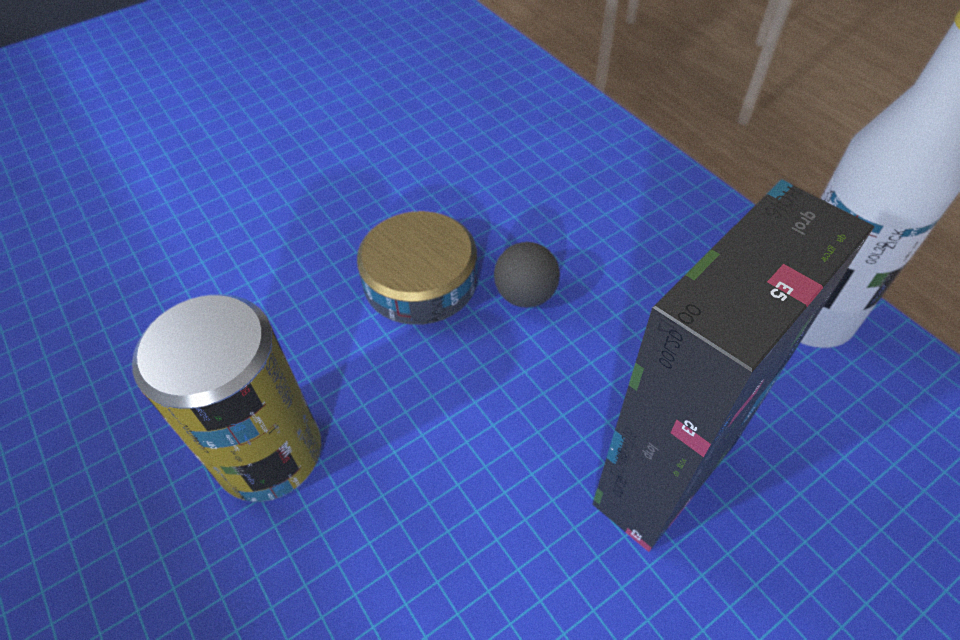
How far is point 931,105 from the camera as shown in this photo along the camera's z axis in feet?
1.07

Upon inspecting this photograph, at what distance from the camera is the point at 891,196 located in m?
0.35

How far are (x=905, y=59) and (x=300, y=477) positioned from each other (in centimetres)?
213.4

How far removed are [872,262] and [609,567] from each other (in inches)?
9.10

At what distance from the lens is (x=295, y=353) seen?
463mm

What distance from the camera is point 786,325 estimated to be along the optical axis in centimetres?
23.4

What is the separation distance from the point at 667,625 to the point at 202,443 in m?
0.26

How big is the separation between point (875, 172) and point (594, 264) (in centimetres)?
19.9

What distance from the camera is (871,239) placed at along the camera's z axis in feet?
1.23

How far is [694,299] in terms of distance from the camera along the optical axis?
0.794ft

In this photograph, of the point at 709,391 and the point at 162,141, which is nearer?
the point at 709,391

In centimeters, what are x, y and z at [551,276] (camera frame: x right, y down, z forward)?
(4.8, -2.9, 45.4)

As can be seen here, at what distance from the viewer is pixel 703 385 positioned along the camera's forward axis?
248mm

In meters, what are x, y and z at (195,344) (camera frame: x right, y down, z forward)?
(-0.136, 0.012, 0.320)

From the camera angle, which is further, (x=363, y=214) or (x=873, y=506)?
(x=363, y=214)

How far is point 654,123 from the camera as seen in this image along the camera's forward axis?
1.73 metres

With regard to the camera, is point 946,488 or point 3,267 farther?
point 3,267
